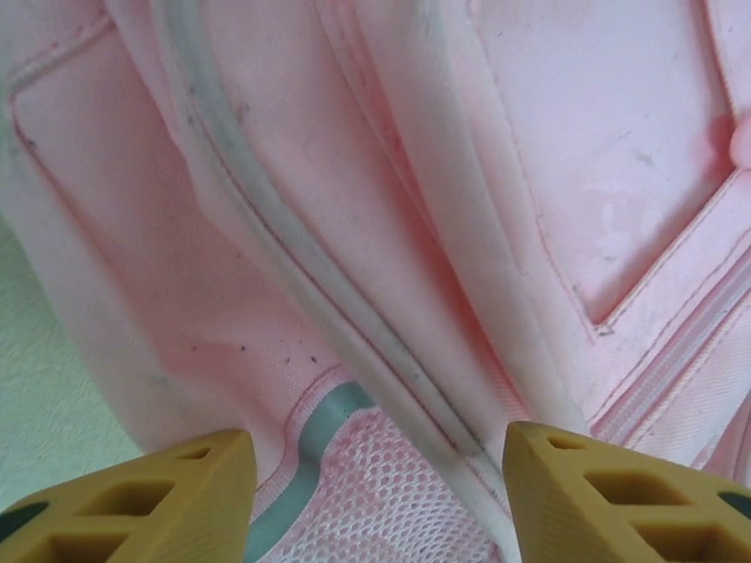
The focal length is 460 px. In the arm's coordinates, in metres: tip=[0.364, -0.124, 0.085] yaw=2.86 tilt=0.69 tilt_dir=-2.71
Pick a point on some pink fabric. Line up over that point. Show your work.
Pink fabric: pixel (478, 204)
Spot straight below the gripper: (345, 429)
Offset right in the picture ≈ 0.024 m
Offset up in the picture ≈ 0.052 m
Picture right, in the arm's axes = (cos(yaw), sin(yaw)) = (cos(2.86), sin(2.86)) = (-0.961, 0.278)
Picture up, in the arm's axes = (-sin(yaw), cos(yaw)) = (-0.278, -0.961)
Move = offset right * picture right + offset up * picture up = 0.024 * (-0.961, 0.278) + 0.052 * (-0.278, -0.961) = (-0.038, -0.043) m
Target = tip + move = (0.364, -0.124) + (-0.038, -0.043) = (0.326, -0.167) m
Distance to move = sqrt((-0.038)^2 + (-0.043)^2) = 0.057 m
Already lined up (within 0.02 m)? 0.057 >= 0.02, so no
